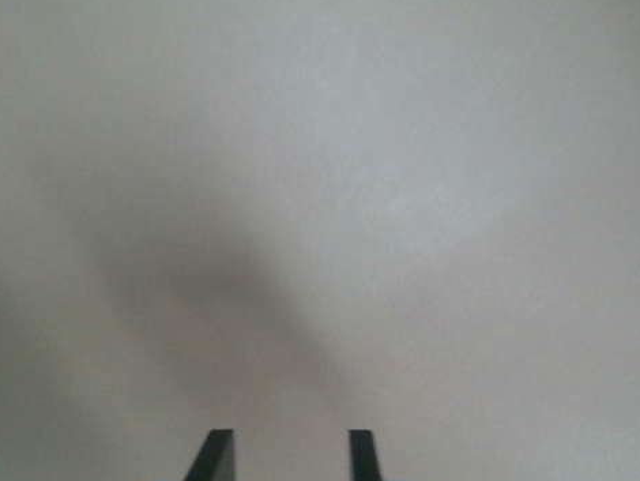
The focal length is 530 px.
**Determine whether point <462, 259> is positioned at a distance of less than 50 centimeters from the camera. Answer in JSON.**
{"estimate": true}

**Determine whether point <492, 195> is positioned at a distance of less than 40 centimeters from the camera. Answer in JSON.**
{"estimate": true}

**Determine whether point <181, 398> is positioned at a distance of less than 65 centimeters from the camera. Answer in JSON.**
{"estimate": true}

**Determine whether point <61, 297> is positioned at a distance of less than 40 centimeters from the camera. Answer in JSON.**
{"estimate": true}

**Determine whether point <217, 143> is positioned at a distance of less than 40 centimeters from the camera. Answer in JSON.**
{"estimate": true}

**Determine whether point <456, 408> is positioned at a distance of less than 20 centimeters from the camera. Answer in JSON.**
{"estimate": false}

